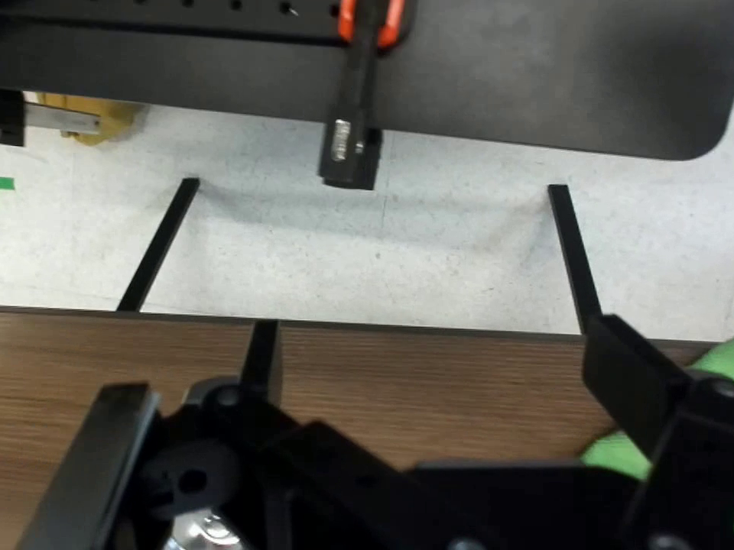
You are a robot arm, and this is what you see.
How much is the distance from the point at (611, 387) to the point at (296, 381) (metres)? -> approximately 0.235 m
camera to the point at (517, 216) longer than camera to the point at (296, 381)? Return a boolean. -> true
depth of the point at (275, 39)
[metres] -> approximately 0.300 m
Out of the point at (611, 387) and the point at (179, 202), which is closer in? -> the point at (611, 387)
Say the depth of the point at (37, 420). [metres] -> approximately 0.367 m
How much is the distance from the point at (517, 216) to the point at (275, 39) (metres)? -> approximately 0.811 m
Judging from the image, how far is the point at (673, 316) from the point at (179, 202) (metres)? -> approximately 0.926 m
